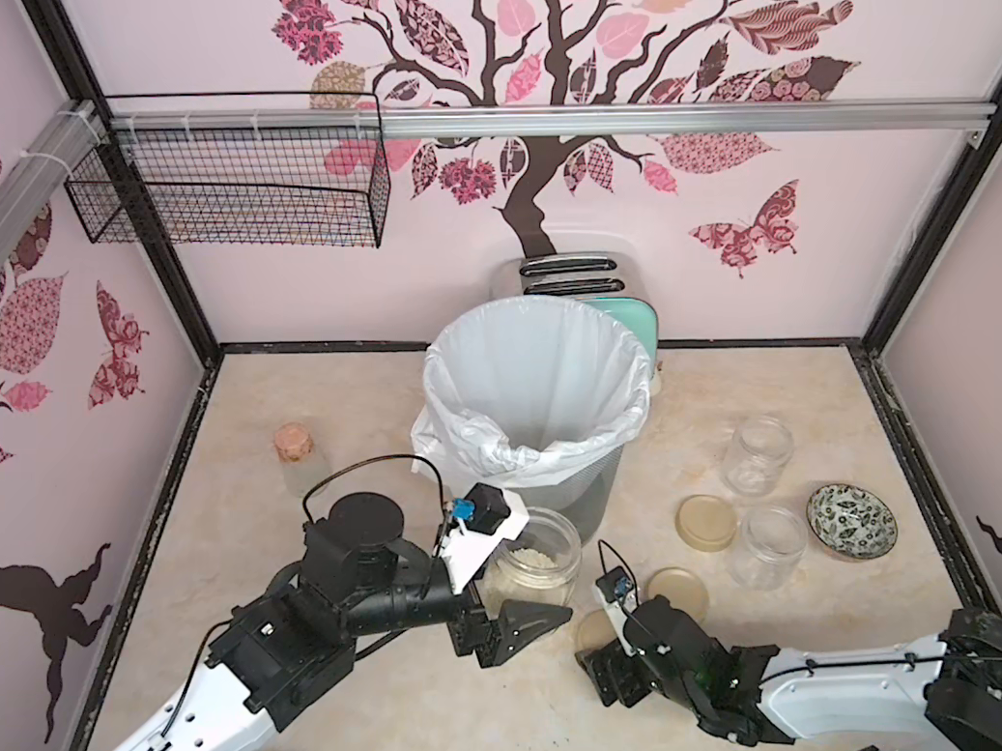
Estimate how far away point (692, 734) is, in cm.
83.2
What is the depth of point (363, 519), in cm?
53.1
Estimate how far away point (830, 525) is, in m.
1.00
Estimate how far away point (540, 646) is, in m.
0.90
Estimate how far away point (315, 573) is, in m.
0.52
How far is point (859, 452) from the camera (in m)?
1.10
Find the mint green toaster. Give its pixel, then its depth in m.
(613, 283), 1.076 m
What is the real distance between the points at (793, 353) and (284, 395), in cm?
87.3
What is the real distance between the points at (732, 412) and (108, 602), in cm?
97.2
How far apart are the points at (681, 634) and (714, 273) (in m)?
0.70
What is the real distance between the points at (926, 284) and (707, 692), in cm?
82.2
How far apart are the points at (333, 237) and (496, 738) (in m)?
0.64
